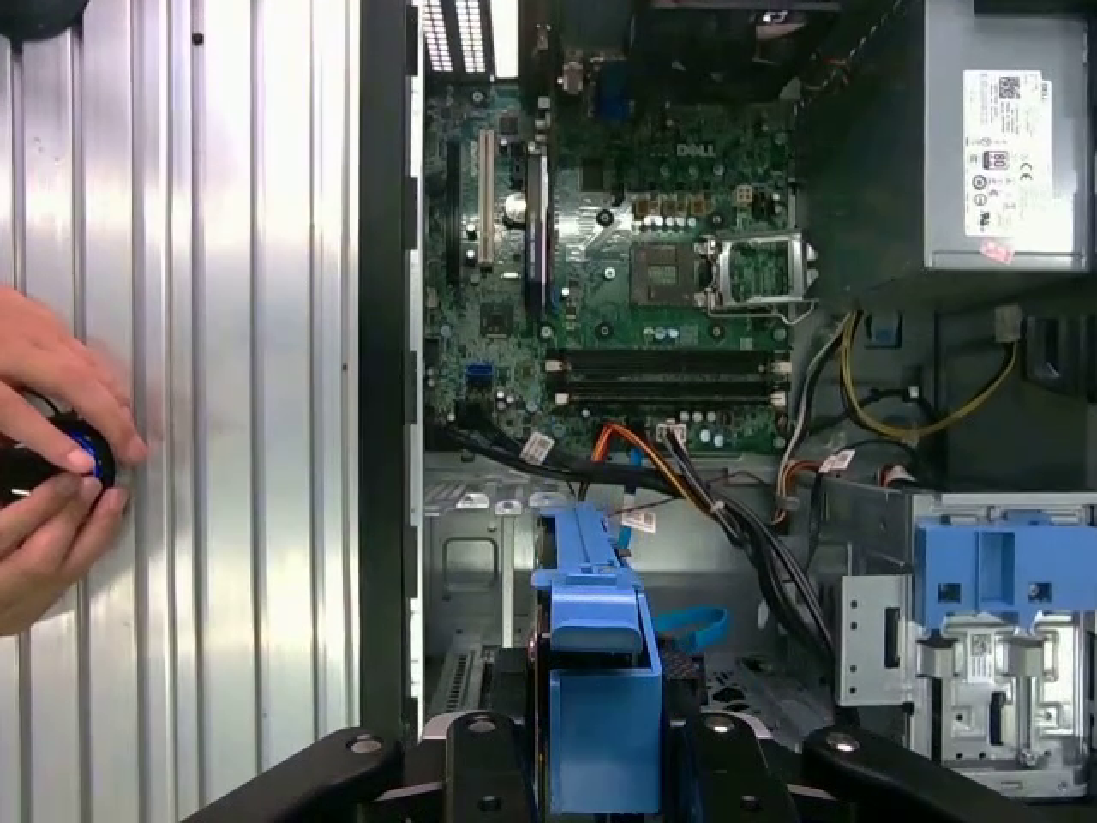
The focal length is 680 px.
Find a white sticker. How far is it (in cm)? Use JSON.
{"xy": [1007, 103], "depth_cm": 31.6}
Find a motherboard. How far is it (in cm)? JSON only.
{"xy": [648, 316], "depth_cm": 45.2}
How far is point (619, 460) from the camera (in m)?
0.432
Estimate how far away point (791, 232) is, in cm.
43.2
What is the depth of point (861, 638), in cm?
31.1
